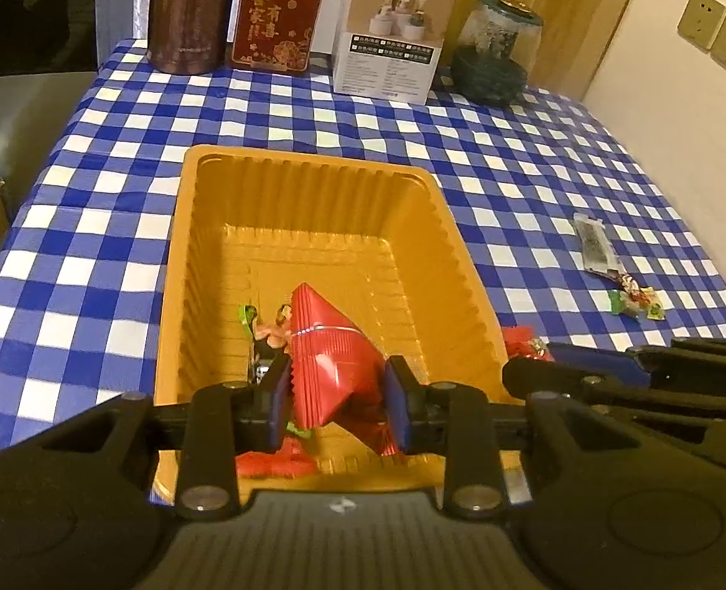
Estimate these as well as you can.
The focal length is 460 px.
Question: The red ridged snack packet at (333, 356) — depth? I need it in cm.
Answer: About 14.3 centimeters

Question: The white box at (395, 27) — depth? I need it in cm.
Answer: About 51.8 centimeters

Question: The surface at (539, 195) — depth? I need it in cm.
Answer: About 54.1 centimeters

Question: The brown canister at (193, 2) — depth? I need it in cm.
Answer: About 46.2 centimeters

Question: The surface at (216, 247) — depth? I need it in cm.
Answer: About 36.2 centimeters

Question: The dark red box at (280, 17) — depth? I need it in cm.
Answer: About 51.7 centimeters

